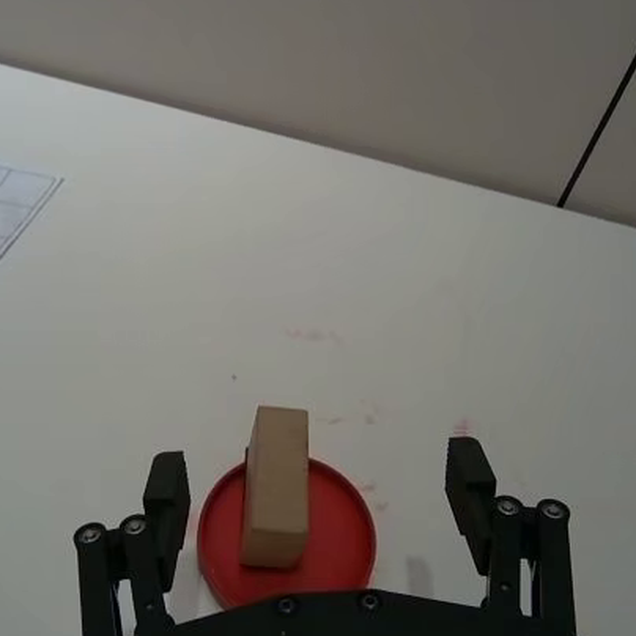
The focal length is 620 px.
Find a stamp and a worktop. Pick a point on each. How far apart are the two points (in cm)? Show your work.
Stamp: pixel (274, 484), depth ~ 21.1 cm
Worktop: pixel (115, 257), depth ~ 31.8 cm
Offset across the image ~ 12.2 cm
Depth offset = 31.8 - 21.1 = 10.7 cm
Total distance = sqrt(offset across the image**2 + depth offset**2) = sqrt(12.2**2 + 10.7**2) = 16.2 cm
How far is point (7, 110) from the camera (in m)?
0.387
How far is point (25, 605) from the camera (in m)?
0.210
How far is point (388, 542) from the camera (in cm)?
24.7
